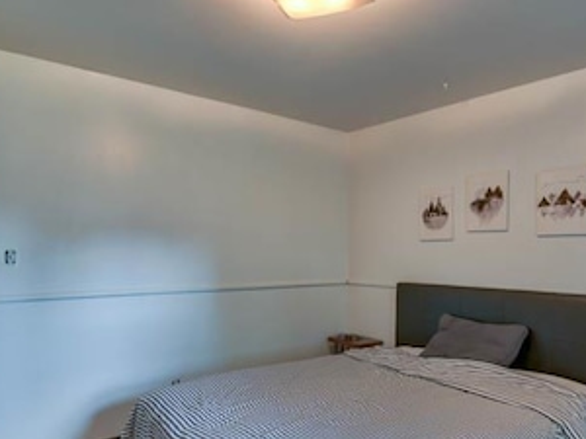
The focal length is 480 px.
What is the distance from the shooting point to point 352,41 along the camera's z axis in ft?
8.67

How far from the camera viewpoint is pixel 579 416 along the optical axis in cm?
212

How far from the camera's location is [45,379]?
2.99 m

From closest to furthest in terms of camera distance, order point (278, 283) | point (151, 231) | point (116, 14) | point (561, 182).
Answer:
point (116, 14) → point (561, 182) → point (151, 231) → point (278, 283)

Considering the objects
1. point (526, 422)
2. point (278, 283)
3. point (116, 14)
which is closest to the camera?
point (526, 422)

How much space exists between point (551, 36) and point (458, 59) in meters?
0.50

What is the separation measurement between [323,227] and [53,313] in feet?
7.44

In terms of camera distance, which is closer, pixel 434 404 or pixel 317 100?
pixel 434 404

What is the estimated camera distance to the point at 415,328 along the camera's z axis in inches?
143

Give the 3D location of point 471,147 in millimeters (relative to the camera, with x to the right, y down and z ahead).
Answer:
(1311, -504, 3481)

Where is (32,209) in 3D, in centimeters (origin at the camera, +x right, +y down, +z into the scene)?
(-156, -4, 302)

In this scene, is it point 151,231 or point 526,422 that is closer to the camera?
point 526,422

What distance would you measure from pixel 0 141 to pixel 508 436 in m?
3.10

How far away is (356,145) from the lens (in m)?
4.50

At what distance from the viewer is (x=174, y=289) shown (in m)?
3.52

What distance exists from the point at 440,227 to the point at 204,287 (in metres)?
1.86

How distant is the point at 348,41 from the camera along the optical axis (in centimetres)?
264

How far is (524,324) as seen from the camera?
2.92 m

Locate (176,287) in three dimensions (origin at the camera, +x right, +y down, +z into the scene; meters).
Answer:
(-0.83, 0.52, 3.53)

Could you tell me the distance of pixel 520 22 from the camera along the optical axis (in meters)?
2.36

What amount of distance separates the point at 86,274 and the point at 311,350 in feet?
6.57

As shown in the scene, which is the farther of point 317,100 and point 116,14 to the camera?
point 317,100

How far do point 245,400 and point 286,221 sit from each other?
2.02 metres
